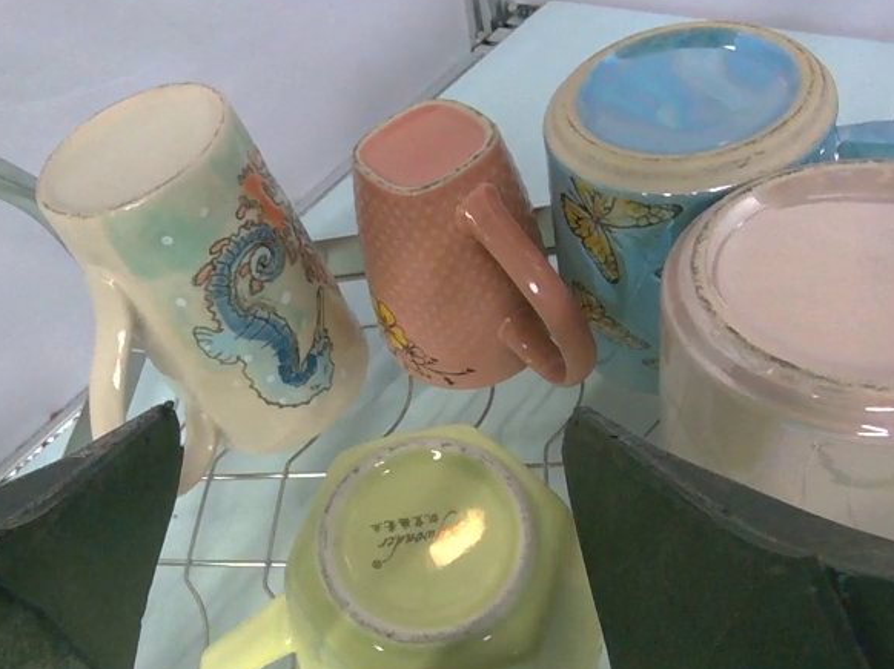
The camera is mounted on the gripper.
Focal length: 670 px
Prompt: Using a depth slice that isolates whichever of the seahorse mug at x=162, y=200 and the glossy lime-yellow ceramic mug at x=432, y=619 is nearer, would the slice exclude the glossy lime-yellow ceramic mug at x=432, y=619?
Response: no

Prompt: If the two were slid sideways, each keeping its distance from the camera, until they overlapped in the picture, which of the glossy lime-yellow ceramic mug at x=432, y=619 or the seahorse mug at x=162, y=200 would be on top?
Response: the glossy lime-yellow ceramic mug

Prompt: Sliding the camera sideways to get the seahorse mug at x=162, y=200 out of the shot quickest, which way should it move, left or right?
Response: right

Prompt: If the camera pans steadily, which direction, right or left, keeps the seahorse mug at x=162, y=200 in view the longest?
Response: left

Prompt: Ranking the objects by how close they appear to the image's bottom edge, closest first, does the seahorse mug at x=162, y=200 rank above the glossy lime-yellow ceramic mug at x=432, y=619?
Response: no

